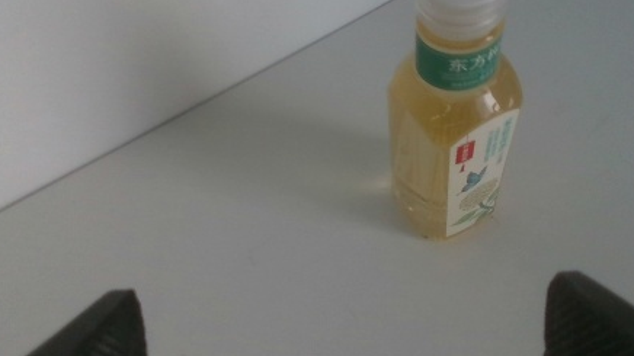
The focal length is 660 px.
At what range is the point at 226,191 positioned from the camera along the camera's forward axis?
0.488 meters

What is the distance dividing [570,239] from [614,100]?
124 mm

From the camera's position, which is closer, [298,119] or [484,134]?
[484,134]

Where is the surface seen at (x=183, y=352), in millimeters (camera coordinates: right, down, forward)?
(-85, 111, 425)

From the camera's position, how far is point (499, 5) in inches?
10.95

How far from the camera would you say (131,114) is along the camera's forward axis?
19.74 inches

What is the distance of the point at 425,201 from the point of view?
403 millimetres

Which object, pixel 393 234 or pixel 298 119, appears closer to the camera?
pixel 393 234

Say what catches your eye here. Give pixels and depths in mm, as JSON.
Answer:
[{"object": "tea bottle", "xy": [457, 98], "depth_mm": 323}]

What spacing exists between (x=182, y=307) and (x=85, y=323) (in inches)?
13.77

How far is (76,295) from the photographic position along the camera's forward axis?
0.456 m

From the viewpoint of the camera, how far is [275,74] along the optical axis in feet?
1.791

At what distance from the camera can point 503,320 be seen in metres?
0.409

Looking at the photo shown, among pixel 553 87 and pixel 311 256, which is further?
pixel 553 87

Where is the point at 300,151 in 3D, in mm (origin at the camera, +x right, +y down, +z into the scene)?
(-13, -20, 499)

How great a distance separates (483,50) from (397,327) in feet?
0.638

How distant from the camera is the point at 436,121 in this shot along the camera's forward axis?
333 millimetres

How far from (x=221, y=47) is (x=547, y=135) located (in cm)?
25.1
